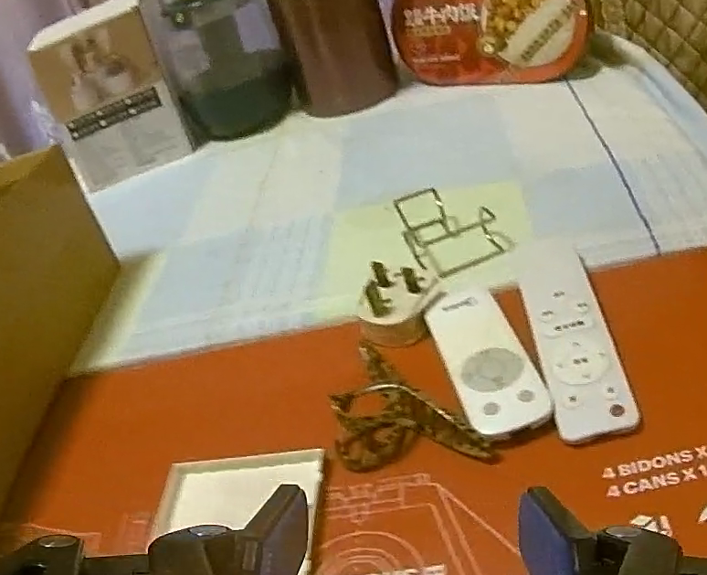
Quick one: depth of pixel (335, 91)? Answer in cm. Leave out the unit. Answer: 69.6
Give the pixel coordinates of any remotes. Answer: (492, 363)
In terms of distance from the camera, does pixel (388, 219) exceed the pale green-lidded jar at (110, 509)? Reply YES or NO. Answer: Not in view.
